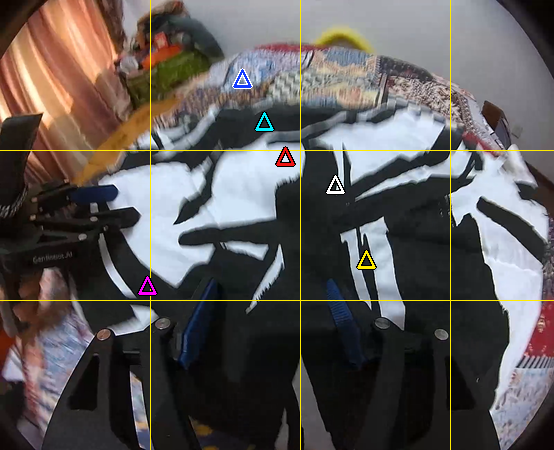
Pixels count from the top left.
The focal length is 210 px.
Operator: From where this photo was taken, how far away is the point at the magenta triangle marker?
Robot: About 5.1 in
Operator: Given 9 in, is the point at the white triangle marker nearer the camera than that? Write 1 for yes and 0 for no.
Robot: 1
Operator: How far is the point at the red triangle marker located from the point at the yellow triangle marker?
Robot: About 3.6 in
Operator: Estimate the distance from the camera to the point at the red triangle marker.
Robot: About 5.9 in
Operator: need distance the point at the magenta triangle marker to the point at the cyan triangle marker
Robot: About 6.6 in
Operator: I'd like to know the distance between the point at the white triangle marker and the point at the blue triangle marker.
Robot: About 19.0 in
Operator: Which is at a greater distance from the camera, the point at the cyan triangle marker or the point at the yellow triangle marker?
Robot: The point at the cyan triangle marker
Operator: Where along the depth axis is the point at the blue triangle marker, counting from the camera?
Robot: About 17.3 in
